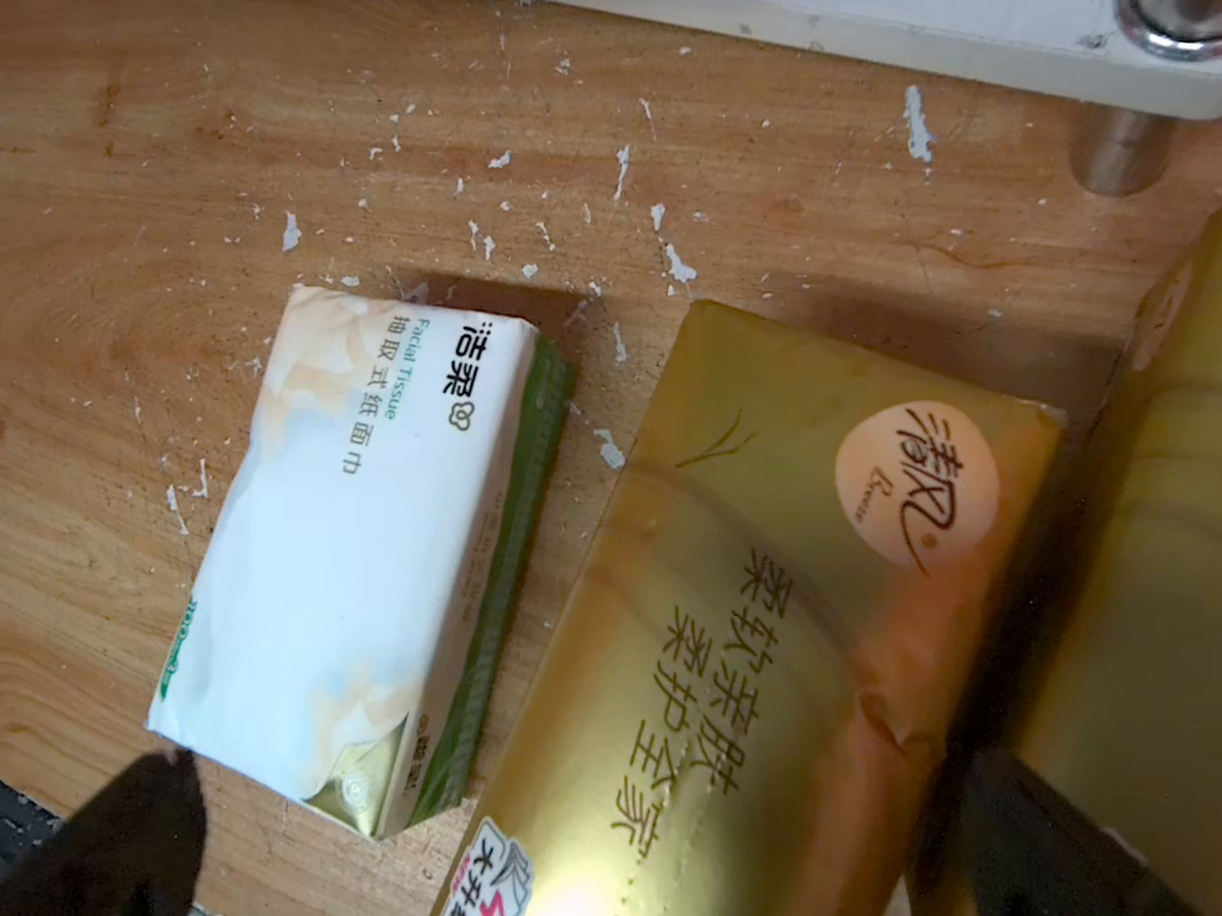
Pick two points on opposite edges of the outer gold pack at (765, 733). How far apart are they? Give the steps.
Physical span: about 7.8 cm
Edge pixels: (547, 656), (925, 789)
Span in pixels = sqrt((925 - 547)^2 + (789 - 656)^2) = 401 px
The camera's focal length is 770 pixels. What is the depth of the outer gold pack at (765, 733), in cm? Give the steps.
Depth = focal length * physical span / span in pixels = 770 * 7.8 / 401 = 15.0 cm
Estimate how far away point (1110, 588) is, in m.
0.142
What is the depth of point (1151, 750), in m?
0.130
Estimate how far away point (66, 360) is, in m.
0.367
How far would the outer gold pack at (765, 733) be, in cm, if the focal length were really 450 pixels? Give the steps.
Depth = focal length * physical span / span in pixels = 450 * 7.8 / 401 = 8.8 cm
